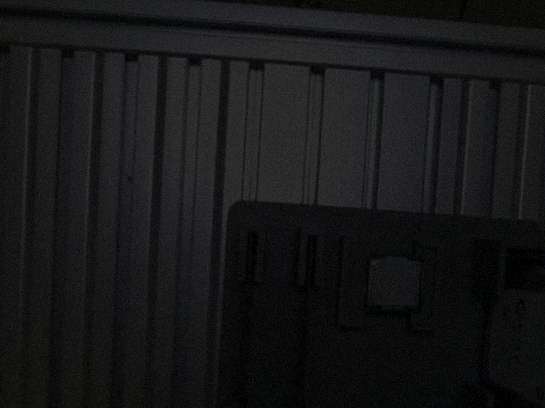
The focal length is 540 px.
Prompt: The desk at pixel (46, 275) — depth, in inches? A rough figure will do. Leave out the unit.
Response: 13

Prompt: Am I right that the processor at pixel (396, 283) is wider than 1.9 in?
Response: no

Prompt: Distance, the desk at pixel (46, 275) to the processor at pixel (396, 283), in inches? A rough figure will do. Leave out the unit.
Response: 9

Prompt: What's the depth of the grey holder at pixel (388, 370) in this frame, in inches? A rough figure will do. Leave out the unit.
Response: 14

